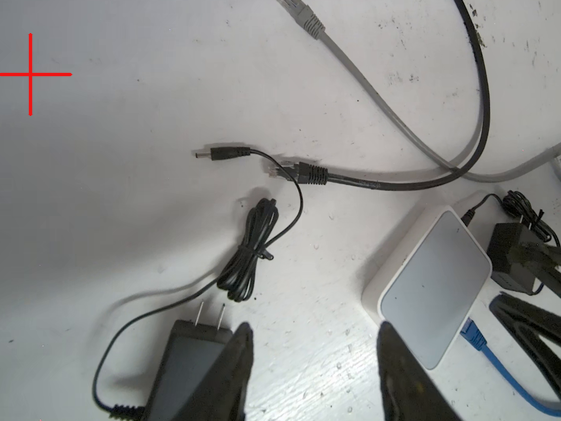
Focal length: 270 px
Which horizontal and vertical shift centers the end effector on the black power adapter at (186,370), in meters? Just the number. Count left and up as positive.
0.066, -0.058

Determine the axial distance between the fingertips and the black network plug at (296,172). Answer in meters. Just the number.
0.115

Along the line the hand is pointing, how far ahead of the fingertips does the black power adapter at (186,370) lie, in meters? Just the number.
0.023

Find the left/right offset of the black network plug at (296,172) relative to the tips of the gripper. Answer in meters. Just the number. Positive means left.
0.010

